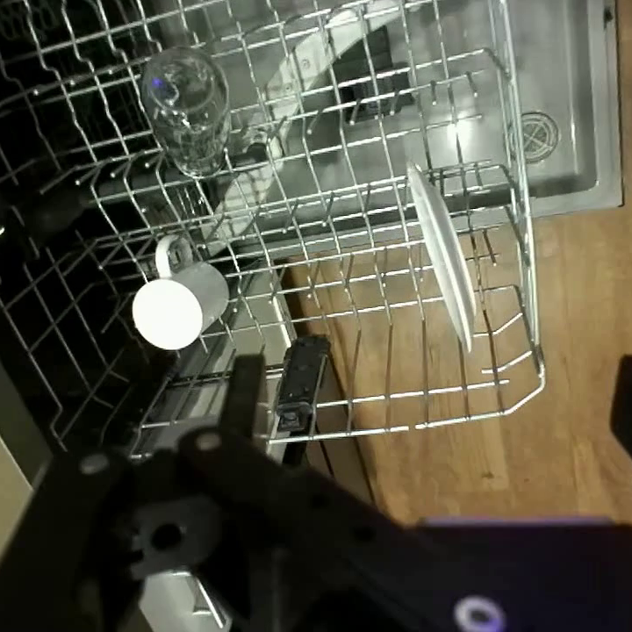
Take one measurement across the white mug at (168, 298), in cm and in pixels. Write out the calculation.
Real span ~ 11.5 cm
Edges: (137, 329), (206, 262)
Span in the image = sqrt((206 - 137)**2 + (329 - 262)**2) = 96 px
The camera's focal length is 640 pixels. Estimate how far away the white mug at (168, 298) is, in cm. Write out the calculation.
Depth = focal length * real span / span in the image = 640 * 11.5 / 96 = 76.7 cm
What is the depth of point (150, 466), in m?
0.118
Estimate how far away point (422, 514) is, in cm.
180.3
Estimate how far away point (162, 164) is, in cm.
72.9
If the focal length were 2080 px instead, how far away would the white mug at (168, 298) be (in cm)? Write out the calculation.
Depth = focal length * real span / span in the image = 2080 * 11.5 / 96 = 249.2 cm
